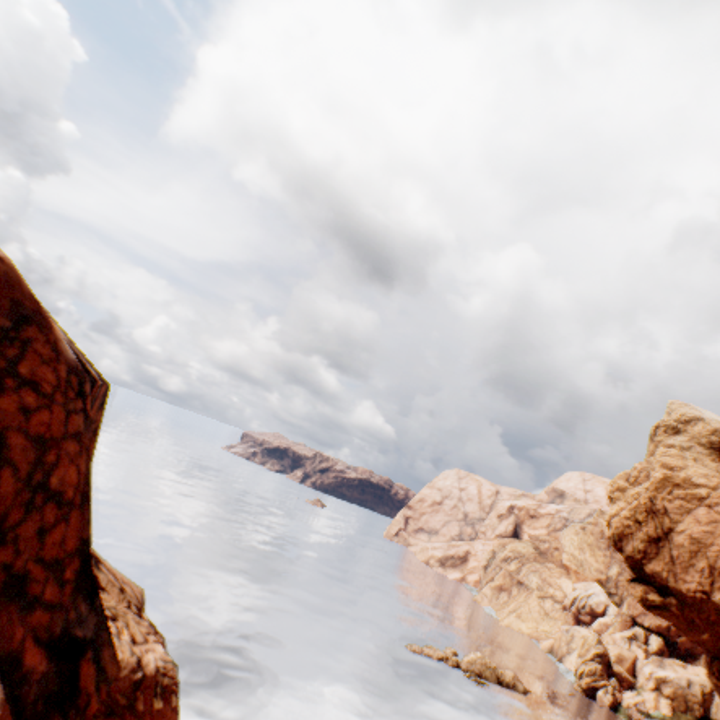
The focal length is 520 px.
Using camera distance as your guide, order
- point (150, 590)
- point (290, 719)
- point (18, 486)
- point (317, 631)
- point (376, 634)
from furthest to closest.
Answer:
point (376, 634), point (317, 631), point (150, 590), point (290, 719), point (18, 486)

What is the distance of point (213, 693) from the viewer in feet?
139

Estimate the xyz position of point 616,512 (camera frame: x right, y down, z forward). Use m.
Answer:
(29.87, 17.87, 58.15)

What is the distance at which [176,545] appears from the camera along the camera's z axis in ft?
256

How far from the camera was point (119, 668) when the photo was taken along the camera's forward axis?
6.60 meters

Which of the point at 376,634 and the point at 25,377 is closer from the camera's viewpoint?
the point at 25,377

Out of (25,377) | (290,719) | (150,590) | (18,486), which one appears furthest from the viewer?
(150,590)

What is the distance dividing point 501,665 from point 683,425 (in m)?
43.5

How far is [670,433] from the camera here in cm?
6461

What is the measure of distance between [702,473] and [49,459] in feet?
213

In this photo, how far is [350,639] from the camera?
64190 mm

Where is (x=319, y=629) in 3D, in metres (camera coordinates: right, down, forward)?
(-5.00, 34.13, 63.94)

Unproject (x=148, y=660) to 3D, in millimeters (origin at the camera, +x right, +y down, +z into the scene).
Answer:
(-5479, 7879, 13398)

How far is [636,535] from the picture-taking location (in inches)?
2149

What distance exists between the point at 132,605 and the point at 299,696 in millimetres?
36649

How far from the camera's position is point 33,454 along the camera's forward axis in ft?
18.3

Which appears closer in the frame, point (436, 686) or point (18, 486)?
point (18, 486)

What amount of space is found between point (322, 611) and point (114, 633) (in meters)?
64.1

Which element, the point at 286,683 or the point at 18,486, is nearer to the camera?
the point at 18,486

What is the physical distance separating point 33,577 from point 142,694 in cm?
957

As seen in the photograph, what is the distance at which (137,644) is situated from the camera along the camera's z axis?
13.8 m

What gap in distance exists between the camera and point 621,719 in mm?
68878

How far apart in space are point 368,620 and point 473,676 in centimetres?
1680
